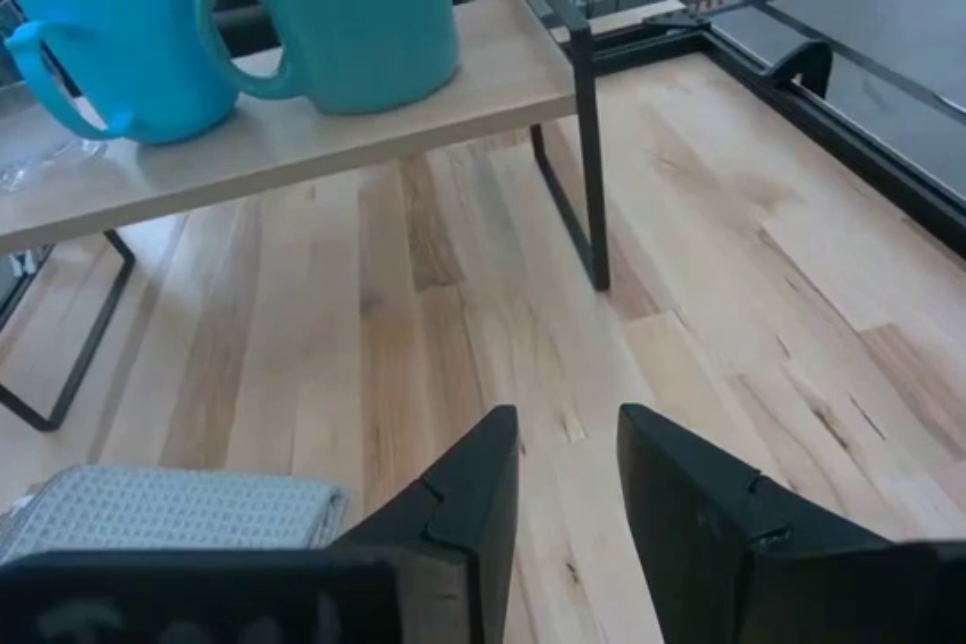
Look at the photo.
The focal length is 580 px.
the blue mug at x=122, y=43 vertical misalignment, end effector frame ... up by 87mm
wrist image vertical delta from the gripper's centerline to the handle at x=27, y=38 ... up by 86mm
camera depth of the blue mug at x=122, y=43 ... 295mm
the handle at x=27, y=38 left-right offset from the gripper axis ... left by 235mm
